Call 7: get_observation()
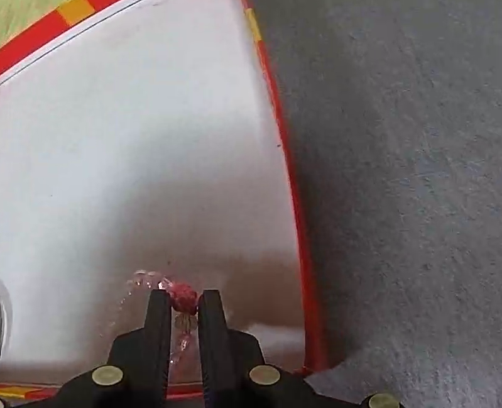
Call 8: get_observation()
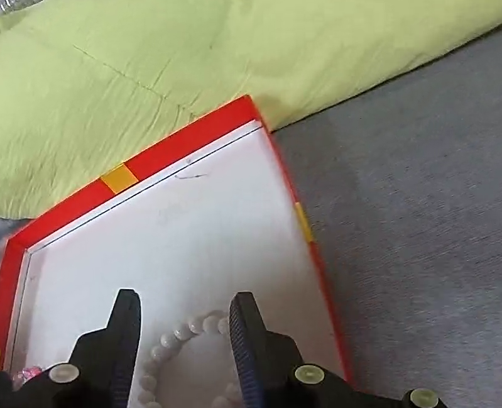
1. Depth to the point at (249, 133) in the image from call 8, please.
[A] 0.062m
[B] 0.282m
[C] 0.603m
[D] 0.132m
B
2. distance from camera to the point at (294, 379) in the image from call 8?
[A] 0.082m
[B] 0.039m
A
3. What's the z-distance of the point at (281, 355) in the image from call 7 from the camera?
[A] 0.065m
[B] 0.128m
B
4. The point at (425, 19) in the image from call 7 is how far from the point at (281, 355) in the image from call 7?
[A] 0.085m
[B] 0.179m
B
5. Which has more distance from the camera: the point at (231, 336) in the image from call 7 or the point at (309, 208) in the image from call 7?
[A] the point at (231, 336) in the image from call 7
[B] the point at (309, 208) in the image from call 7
B
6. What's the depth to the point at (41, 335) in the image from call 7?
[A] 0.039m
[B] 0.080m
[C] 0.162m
C
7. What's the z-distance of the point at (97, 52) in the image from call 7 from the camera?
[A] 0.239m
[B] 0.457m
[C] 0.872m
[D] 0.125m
A
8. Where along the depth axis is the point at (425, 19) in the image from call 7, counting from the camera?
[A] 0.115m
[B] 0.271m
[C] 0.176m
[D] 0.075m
C
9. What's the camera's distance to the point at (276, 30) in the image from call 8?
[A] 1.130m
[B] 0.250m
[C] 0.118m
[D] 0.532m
B
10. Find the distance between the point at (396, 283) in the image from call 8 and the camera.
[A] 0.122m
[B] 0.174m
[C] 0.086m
B
